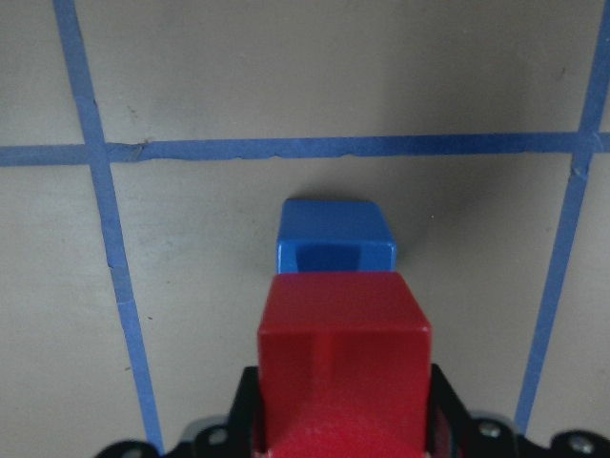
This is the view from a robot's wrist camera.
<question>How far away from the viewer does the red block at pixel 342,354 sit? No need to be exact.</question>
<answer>132 mm</answer>
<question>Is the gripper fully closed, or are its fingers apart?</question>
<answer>Its fingers are apart, closed only as far as the object between them allows.</answer>
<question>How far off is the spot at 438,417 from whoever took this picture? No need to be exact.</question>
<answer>129 mm</answer>
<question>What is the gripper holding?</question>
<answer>A red block</answer>
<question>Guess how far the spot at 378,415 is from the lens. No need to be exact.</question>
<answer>137 mm</answer>
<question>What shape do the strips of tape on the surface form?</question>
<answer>A rectangular grid</answer>
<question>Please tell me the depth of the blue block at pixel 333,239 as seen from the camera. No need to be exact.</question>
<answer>181 mm</answer>
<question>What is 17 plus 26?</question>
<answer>17 plus 26 is 43.</answer>
